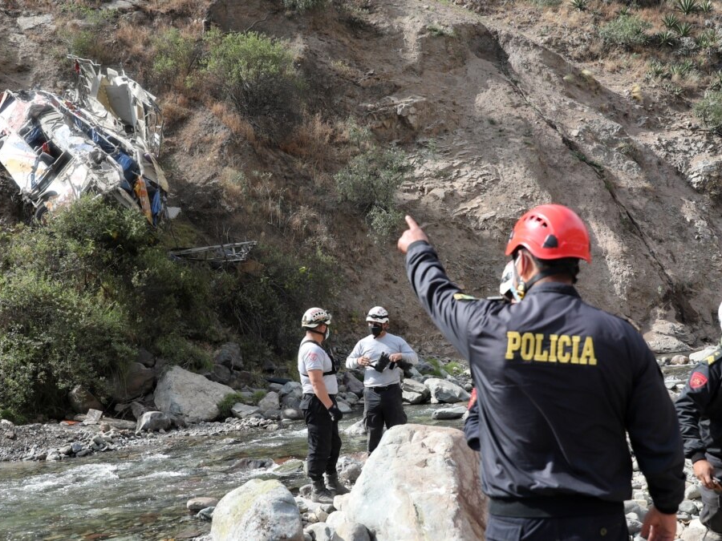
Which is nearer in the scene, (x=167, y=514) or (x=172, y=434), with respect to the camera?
(x=167, y=514)

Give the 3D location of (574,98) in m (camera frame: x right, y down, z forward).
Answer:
(7.70, -6.18, 28.11)

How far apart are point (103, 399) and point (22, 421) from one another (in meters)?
1.41

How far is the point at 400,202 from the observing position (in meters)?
23.3

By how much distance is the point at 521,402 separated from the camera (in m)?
2.49

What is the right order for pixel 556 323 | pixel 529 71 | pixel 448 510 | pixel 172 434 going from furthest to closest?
pixel 529 71 > pixel 172 434 > pixel 448 510 > pixel 556 323

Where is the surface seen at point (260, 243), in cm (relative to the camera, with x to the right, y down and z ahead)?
(-248, -67, 1966)

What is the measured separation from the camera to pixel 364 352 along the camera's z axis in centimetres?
797

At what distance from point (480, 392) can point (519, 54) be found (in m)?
27.8

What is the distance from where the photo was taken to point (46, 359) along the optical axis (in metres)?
13.5

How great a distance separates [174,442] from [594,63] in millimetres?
24991

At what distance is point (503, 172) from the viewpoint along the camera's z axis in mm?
24562

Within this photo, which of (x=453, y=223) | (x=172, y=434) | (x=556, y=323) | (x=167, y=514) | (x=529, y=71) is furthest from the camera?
(x=529, y=71)

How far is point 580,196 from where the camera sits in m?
24.7

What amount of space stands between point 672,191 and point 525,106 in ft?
19.0

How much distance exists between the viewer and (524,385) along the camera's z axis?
8.12ft

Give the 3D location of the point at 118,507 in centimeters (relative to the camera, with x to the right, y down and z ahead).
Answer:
(-241, 236, 796)

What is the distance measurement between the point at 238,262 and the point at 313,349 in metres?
11.8

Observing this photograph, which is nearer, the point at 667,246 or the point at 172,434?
the point at 172,434

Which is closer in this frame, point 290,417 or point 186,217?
point 290,417

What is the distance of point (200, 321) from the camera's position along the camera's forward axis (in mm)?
17010

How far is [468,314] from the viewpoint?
2.62m

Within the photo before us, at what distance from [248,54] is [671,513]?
75.0ft
